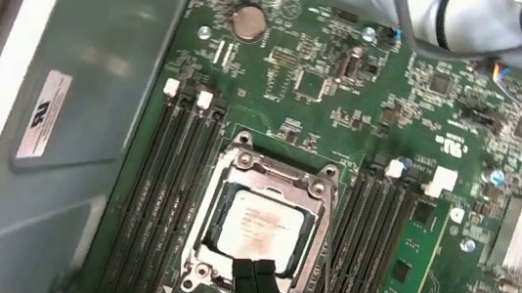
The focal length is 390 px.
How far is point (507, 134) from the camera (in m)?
0.234
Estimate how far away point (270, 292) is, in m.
0.122
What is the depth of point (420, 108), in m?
0.236
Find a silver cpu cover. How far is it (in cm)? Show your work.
Position in the image: (279, 178)
Edges: (199, 205), (321, 252)
Apparent size = √((321 - 199)² + (252 - 205)²) = 131 px
True size ≈ 7.8 cm
Distance from the camera = focal length · true size / apparent size = 390 · 7.8 / 131 = 23.2 cm
